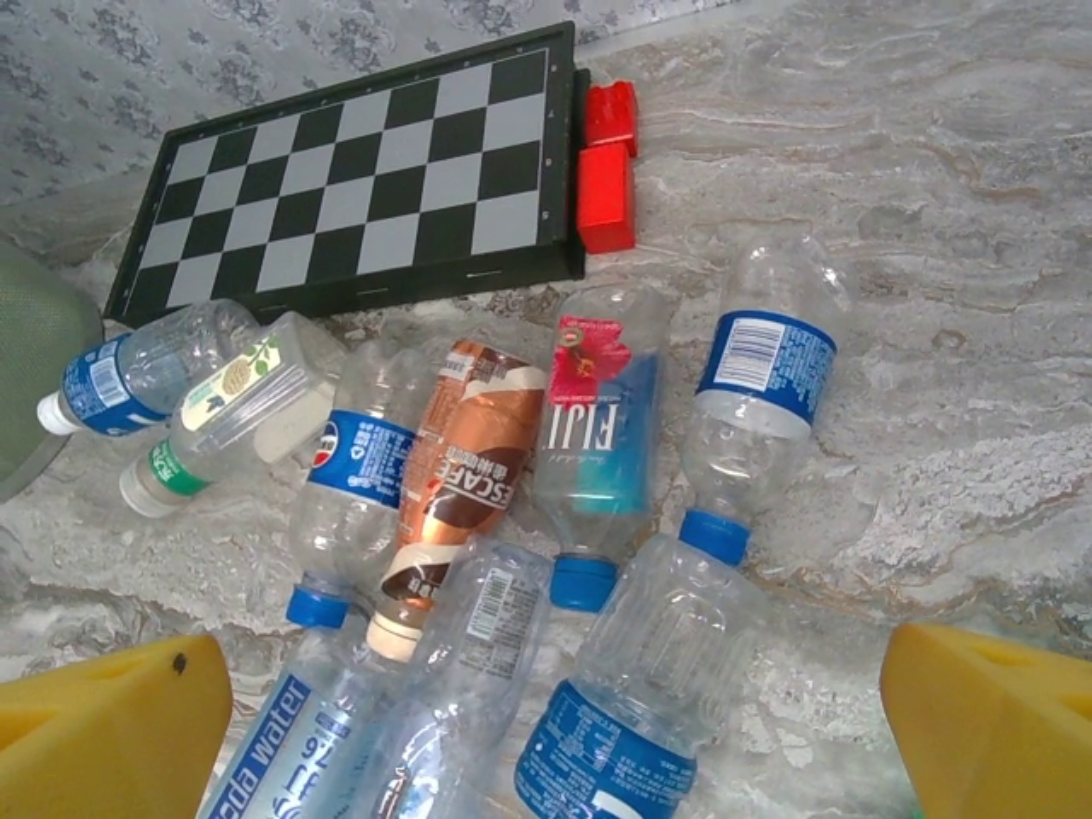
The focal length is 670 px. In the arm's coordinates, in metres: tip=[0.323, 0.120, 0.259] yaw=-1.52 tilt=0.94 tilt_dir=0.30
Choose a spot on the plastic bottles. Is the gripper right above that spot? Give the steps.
Plastic bottles: pixel (599, 427)
Going straight down, the gripper lands at: (724, 709)
Error right in the image ≈ -0.039 m
Error up in the image ≈ 0.121 m
Image right, in the arm's axes = (cos(yaw), sin(yaw)) = (cos(-1.52), sin(-1.52)) = (0.051, -0.999)
Image up, in the arm's axes = (-sin(yaw), cos(yaw)) = (0.999, 0.051)
Move = error right · image right + error up · image up = -0.039 · (0.051, -0.999) + 0.121 · (0.999, 0.051) = (0.119, 0.045) m
Goal = tip + move = (0.323, 0.120) + (0.119, 0.045) = (0.442, 0.165) m
Length of the move = √(0.119² + 0.045²) = 0.127 m
Lined up (within 0.02 m)? 0.127 ≥ 0.02, so no
